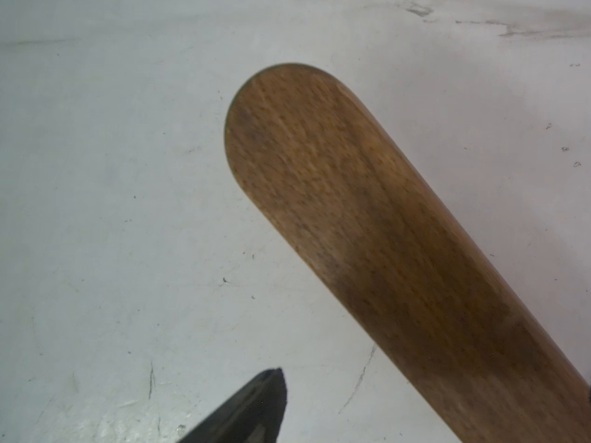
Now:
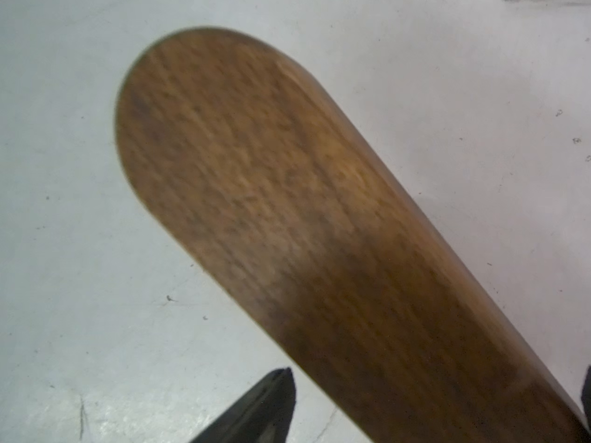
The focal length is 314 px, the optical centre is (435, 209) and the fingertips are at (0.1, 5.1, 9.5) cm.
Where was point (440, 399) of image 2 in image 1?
[450, 331]
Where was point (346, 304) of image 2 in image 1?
[381, 256]
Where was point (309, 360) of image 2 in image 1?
[353, 300]
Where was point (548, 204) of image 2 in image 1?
[542, 203]
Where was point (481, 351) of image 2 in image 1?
[481, 293]
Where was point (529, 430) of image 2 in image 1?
[518, 358]
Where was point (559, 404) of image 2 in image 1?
[544, 339]
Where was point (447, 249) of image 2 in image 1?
[454, 217]
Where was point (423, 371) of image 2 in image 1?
[438, 308]
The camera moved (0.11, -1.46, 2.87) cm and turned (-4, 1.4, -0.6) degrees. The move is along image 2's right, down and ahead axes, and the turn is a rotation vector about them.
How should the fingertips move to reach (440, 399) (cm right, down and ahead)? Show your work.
Match in image 1: (450, 331)
Lens distortion: small
Without the rotation = (450, 331) rotated by (4, -1.4, 0.6) degrees = (441, 306)
Parallax in y = 306 - 399 = -93 px
Pixels from centre = 306 - 209 = 97 px
Depth = (focal length * move down - pixels from centre * move ahead) / parallax = (314 * (-1.46) - 97 * 2.87) / (-93) = (-458.44 - 278.39) / (-93) = -736.83 / (-93) = 7.9 cm
Right of the camera ≈ 0.1 cm
Down from the camera ≈ 4.5 cm
From the fingertips = (right, down, depth) - fingertips = (0.1, 4.5, 7.9) - (0.1, 5.1, 9.5) = (0.0, -0.6, -1.6) cm
Would the fingertips close on that exact spot? maybe
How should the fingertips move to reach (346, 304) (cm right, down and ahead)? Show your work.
Match in image 1: (381, 256)
Lens distortion: small
Without the rotation = (381, 256) rotated by (4, -1.4, 0.6) degrees = (373, 233)
Parallax in y = 233 - 304 = -71 px
Pixels from centre = 233 - 209 = 24 px
Depth = (focal length * move down - pixels from centre * move ahead) / parallax = (314 * (-1.46) - 24 * 2.87) / (-71) = (-458.44 - 68.88) / (-71) = -527.32 / (-71) = 7.4 cm
Right of the camera = (x - centre x) * depth / focal length = (346 - 435) * 7.4 / 314 = -2.1 cm
Down from the camera = (y - centre y) * depth / focal length = (304 - 209) * 7.4 / 314 = 2.2 cm
From the fingertips = (right, down, depth) - fingertips = (-2.1, 2.2, 7.4) - (0.1, 5.1, 9.5) = (-2.2, -2.9, -2.1) cm
Would the fingertips close on that exact spot? no
